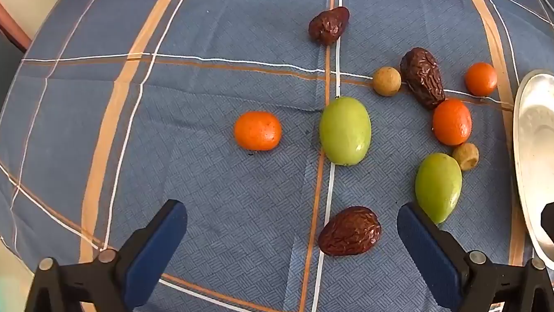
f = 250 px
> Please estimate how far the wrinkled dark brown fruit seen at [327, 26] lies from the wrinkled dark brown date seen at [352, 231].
7 inches
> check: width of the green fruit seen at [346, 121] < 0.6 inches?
no
